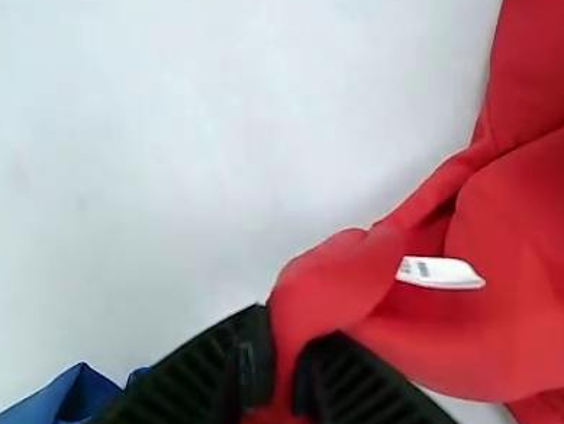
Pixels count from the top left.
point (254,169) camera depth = 10.7 inches.
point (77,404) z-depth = 10.3 inches.
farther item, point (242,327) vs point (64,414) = Point (64,414).
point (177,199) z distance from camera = 11.3 inches.
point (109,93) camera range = 12.0 inches.
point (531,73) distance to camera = 8.5 inches.
